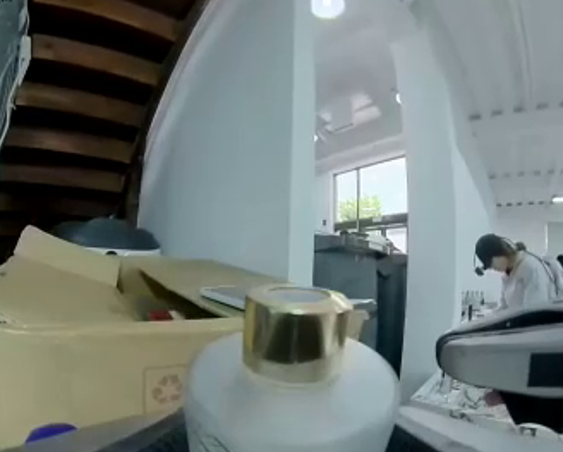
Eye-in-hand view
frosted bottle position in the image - (290, 437)
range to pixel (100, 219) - 0.96 meters
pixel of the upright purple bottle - not visible
